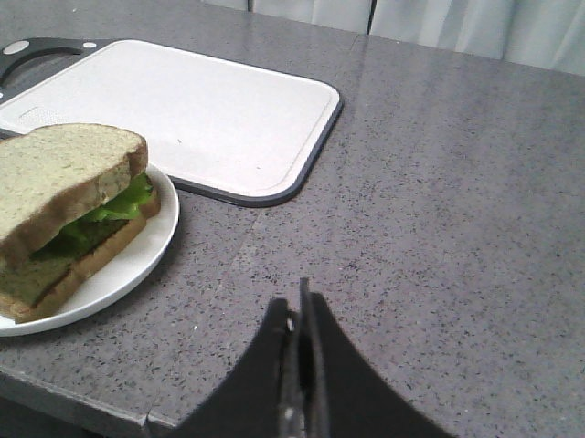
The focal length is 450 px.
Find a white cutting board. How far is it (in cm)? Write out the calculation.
Pixel: (236, 131)
Edge pixels: (34, 86), (317, 151)
Apparent span = √((317 − 34)² + (151 − 86)²) = 290 px
Real span ≈ 30.8 cm
Distance = focal length × real span ÷ apparent span = 450 × 30.8 ÷ 290 = 47.8 cm
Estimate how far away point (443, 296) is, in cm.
31.8
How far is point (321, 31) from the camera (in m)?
0.701
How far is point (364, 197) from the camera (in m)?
0.395
